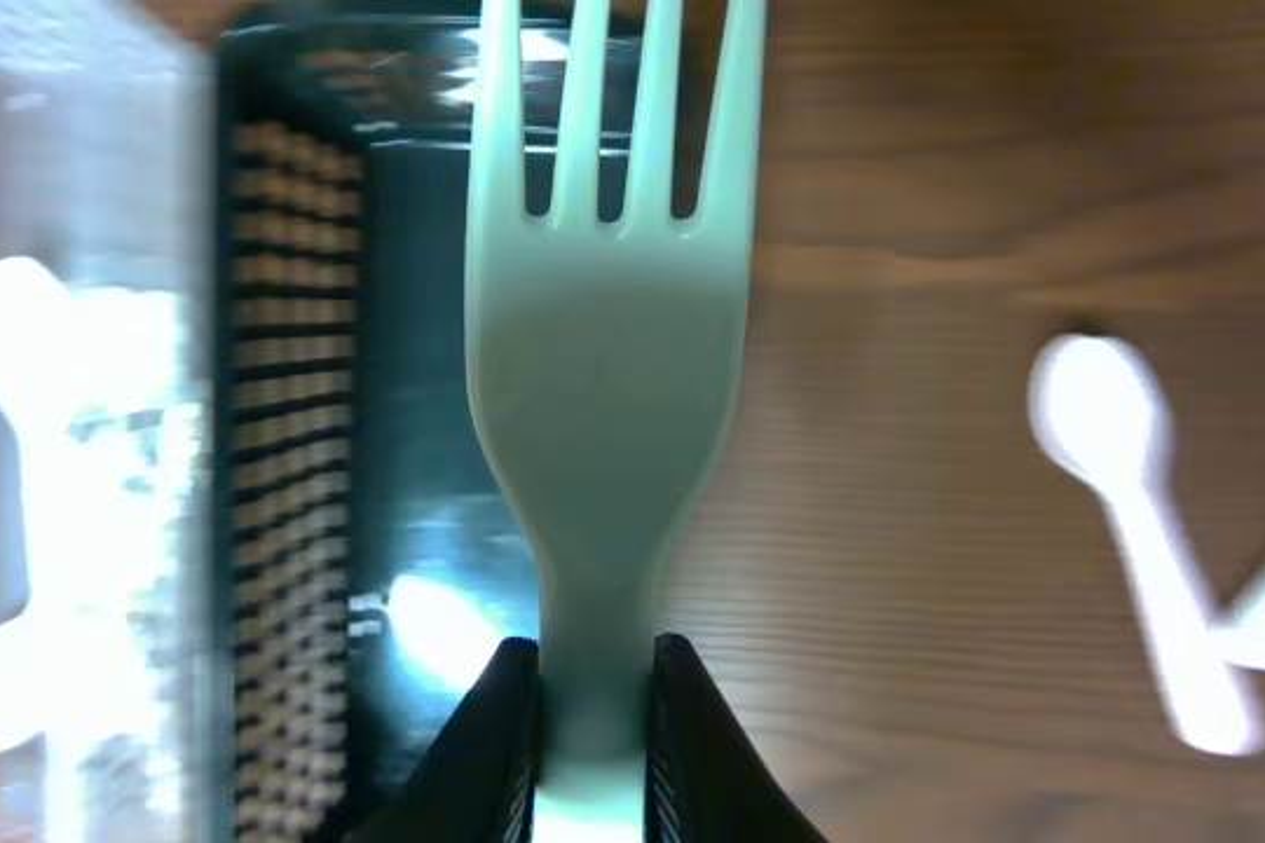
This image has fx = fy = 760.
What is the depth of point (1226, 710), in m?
0.26
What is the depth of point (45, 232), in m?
0.30
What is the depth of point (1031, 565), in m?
0.27
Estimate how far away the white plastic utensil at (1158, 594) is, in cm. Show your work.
True size ≈ 15.7 cm
Endpoints: (1072, 336), (1211, 752)
Size in pixels = sqrt((1211 - 1072)^2 + (752 - 336)^2) = 439 px
Depth = focal length * true size / size in pixels = 760 * 15.7 / 439 = 27.2 cm
